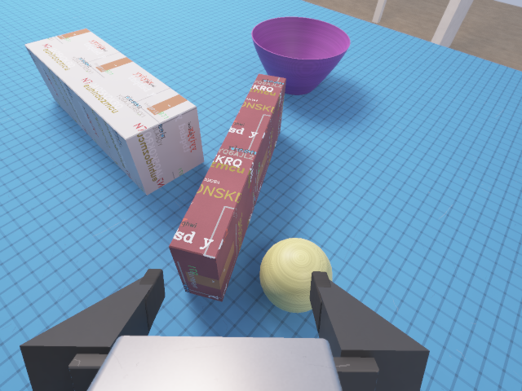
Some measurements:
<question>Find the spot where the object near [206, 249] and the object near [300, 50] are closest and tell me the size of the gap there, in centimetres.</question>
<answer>5.7</answer>
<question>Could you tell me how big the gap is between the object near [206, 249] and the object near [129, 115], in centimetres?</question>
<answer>4.2</answer>
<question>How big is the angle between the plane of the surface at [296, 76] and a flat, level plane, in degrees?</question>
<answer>64</answer>
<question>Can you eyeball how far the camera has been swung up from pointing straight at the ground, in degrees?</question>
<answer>40</answer>
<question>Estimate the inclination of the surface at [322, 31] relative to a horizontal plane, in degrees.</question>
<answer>69</answer>
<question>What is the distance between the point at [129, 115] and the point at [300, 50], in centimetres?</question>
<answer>31.7</answer>
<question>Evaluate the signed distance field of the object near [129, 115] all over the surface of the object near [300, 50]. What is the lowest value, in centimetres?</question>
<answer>14.5</answer>
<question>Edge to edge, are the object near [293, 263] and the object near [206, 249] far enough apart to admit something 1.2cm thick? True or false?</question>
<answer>true</answer>
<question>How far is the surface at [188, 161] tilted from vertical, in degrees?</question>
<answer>0</answer>
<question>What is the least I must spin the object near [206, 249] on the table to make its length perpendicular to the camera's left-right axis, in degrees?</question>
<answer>11</answer>
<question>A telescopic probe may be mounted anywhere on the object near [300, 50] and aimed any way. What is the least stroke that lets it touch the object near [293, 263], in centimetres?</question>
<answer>24.3</answer>
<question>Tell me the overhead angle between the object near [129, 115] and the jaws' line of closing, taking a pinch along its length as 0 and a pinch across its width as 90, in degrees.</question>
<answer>45</answer>
